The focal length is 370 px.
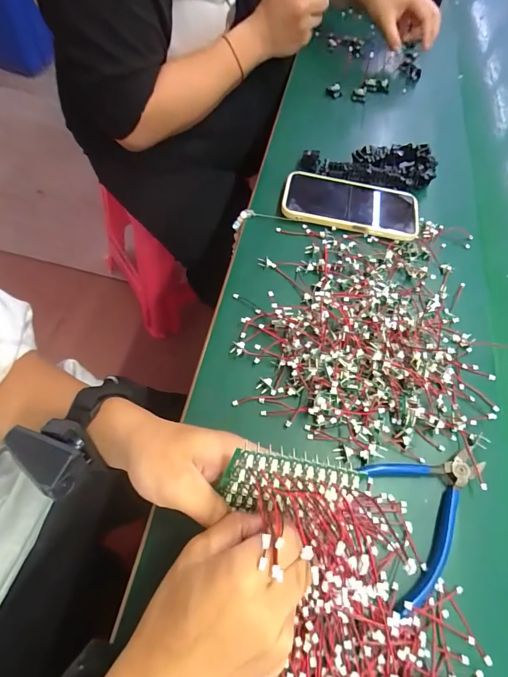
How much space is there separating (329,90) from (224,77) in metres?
0.179

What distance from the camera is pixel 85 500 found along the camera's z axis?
1.774 ft

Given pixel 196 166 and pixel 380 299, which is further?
pixel 196 166

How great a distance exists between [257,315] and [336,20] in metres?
0.649

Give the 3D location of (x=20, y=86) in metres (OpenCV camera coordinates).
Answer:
(-0.836, -0.902, 1.342)

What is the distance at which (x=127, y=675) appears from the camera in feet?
0.616

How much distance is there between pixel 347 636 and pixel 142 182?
648 mm

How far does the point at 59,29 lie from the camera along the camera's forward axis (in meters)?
0.485

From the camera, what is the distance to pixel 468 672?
263mm

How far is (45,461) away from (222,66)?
0.557 metres

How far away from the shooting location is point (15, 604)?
46.1 cm

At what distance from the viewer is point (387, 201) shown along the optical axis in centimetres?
48.5

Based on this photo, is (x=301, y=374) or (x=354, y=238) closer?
(x=301, y=374)

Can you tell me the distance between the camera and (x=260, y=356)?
36.3 cm

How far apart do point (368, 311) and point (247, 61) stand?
1.570 feet

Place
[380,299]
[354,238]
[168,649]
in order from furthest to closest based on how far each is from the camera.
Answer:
[354,238] → [380,299] → [168,649]

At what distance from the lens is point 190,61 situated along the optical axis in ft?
1.689

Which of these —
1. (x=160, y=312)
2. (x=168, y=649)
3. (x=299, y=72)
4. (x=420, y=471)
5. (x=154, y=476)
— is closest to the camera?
(x=168, y=649)

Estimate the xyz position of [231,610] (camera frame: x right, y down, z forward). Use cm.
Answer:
(-1.1, 13.1, 18.0)

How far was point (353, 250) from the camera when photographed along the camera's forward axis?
0.449 metres

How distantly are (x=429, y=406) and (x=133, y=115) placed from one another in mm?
529

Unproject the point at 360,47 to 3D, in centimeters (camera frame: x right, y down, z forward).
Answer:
(19.8, -54.4, 70.0)

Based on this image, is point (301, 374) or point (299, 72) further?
point (299, 72)
